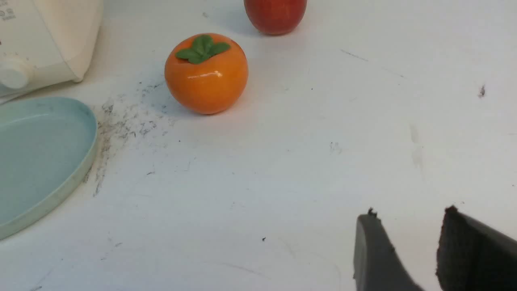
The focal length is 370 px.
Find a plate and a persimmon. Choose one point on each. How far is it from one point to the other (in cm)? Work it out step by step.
Plate: at (47, 124), depth: about 40.0 cm
Persimmon: at (207, 62), depth: about 35.0 cm
Difference in the image plane: about 19.0 cm
Depth difference = 40.0 - 35.0 = 5.0 cm
Straight-line distance = sqrt(difference in the image plane^2 + depth difference^2) = sqrt(19.0^2 + 5.0^2) = 19.6 cm
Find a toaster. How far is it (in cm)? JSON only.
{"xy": [49, 27], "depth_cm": 39.3}
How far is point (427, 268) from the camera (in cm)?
23.5
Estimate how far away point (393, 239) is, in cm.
25.3
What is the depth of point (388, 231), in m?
0.258
